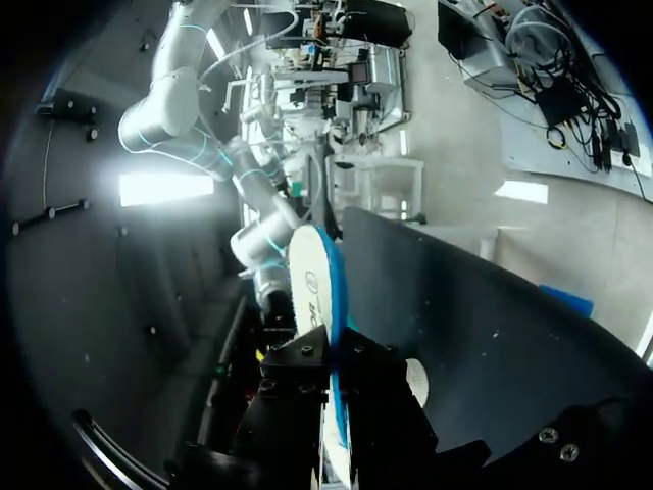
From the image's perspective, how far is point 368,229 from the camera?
511 millimetres

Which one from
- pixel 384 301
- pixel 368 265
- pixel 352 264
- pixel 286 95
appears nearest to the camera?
pixel 384 301

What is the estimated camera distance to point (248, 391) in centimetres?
262.8

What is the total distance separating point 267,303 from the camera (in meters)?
0.445

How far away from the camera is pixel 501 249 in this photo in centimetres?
77.9

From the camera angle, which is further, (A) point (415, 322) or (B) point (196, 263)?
(B) point (196, 263)

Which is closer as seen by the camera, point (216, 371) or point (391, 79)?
point (391, 79)

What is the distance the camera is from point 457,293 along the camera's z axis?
0.681 ft

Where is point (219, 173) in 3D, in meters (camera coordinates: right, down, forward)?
(-0.360, -0.248, 0.589)

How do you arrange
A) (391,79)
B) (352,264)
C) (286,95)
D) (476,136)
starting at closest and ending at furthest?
(352,264) → (476,136) → (391,79) → (286,95)

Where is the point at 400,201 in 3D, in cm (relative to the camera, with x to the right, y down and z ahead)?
(57.7, -42.0, 174.5)

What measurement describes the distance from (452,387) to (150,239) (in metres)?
3.265

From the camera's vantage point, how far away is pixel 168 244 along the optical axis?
101.47 inches

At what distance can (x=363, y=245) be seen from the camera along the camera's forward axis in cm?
56.2

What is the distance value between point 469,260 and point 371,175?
223.7 centimetres

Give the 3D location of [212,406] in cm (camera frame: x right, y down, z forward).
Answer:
(-174.2, 226.1, 214.7)

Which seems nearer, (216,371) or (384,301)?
(384,301)

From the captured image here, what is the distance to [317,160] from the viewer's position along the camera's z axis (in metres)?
1.402

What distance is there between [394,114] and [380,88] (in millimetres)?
268

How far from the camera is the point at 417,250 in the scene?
0.296m

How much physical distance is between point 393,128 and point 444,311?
1953mm

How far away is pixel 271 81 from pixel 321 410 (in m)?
1.909

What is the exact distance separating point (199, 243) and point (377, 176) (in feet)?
10.946
